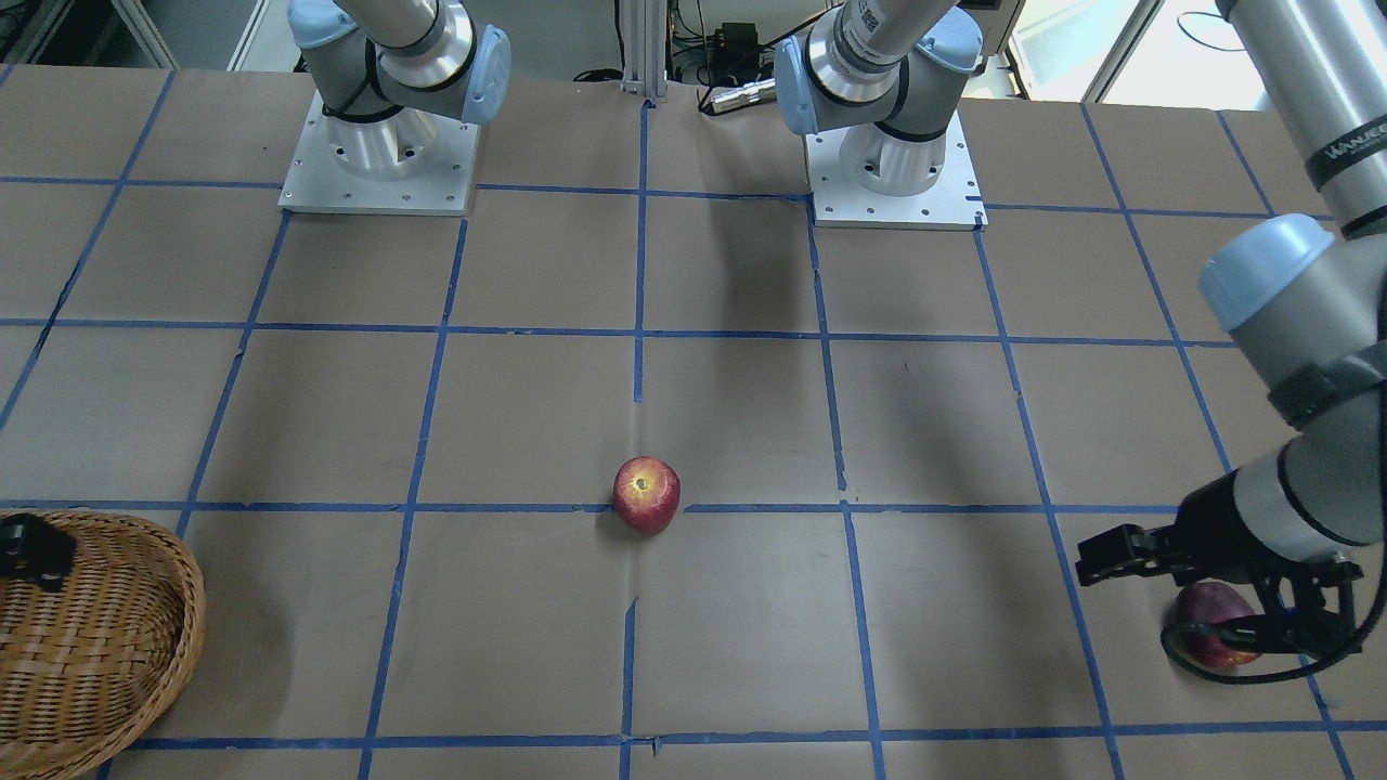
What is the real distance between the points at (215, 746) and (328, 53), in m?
0.767
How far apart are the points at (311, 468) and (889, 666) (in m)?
0.673
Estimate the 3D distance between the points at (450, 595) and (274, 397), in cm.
33.7
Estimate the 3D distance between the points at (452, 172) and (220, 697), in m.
0.715
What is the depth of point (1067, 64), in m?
2.526
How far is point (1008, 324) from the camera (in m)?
1.004
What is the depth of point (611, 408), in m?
0.914
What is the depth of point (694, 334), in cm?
97.9
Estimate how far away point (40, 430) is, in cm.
86.6
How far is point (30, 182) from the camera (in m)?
1.043
